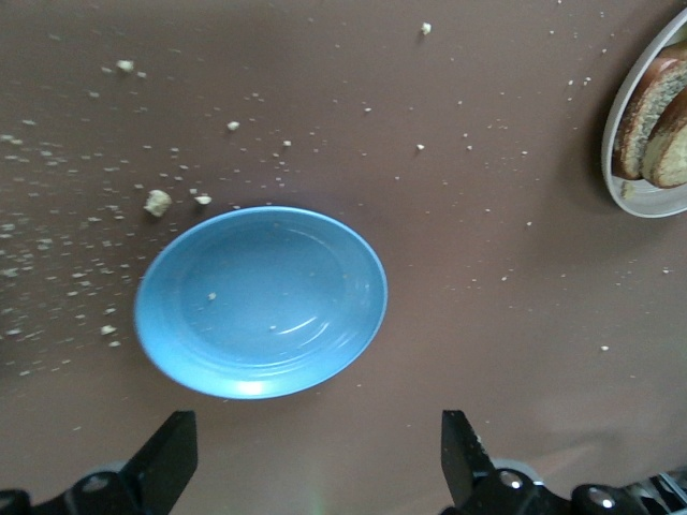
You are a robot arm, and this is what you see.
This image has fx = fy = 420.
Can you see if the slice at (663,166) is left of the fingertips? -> no
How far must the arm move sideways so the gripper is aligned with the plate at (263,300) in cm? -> 6.1 cm to the left
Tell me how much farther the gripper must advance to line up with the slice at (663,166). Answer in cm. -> 18.1 cm
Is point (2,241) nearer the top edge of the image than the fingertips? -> yes
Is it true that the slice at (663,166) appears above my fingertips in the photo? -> yes
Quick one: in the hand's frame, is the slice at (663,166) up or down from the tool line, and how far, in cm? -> 12.4 cm up
